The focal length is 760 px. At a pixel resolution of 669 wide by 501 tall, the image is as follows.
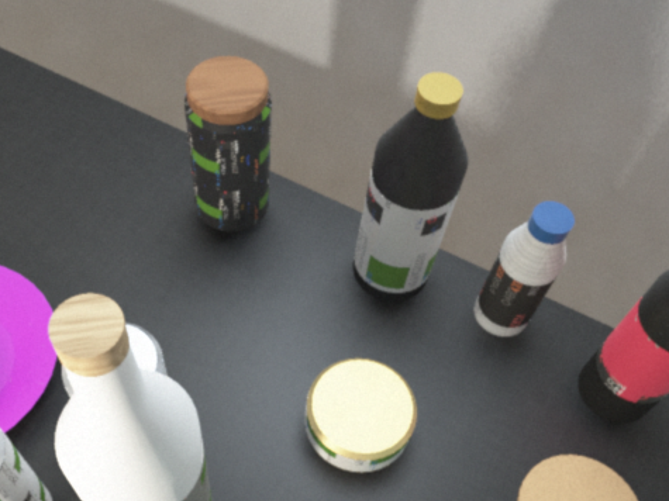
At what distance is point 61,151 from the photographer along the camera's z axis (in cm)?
74.0

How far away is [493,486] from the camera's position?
58.2 cm

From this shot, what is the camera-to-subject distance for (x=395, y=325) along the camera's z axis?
658 millimetres

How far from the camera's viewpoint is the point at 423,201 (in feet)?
1.84

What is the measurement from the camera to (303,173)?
3.951ft

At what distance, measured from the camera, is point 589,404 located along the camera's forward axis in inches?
24.66

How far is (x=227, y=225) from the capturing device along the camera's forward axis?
687 millimetres

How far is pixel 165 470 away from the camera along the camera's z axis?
1.207ft
